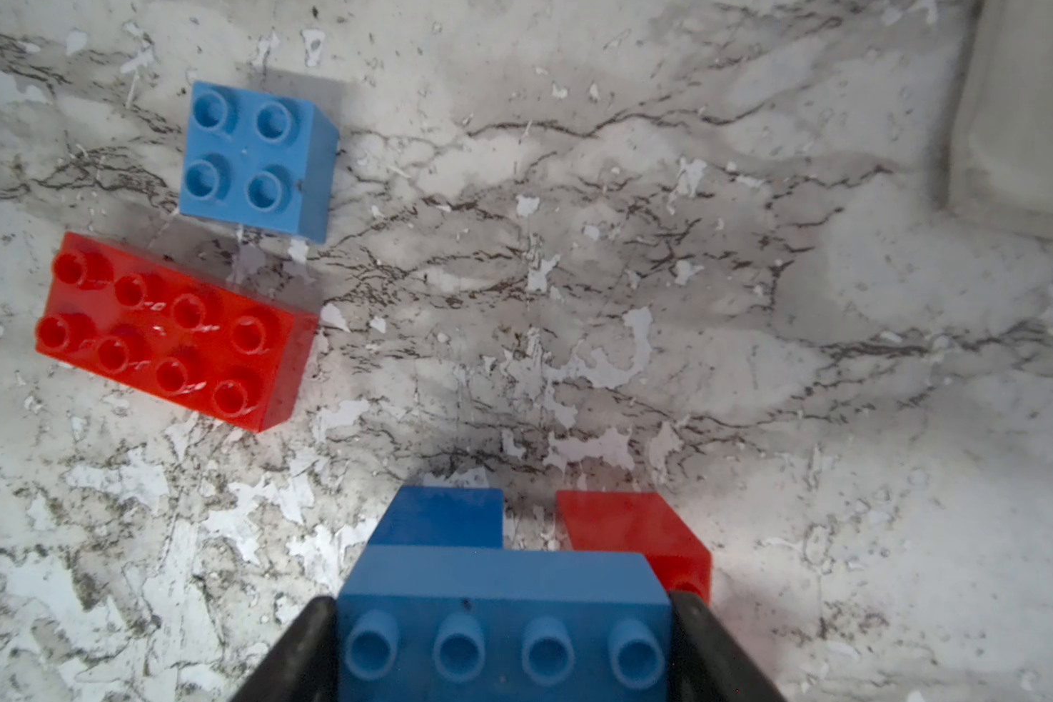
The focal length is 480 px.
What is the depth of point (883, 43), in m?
0.14
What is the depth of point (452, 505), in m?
0.13
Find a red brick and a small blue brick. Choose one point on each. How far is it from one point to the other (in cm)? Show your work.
Red brick: pixel (631, 532), depth ≈ 12.2 cm
Small blue brick: pixel (439, 518), depth ≈ 12.4 cm
Difference in the image plane ≈ 4.9 cm
Depth difference = 12.4 − 12.2 = 0.2 cm
Distance = √(difference in the image plane² + depth difference²) = √(4.9² + 0.2²) = 4.9 cm
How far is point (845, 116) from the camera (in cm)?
13.9
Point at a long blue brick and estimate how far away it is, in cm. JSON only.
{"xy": [502, 678], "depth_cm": 8.5}
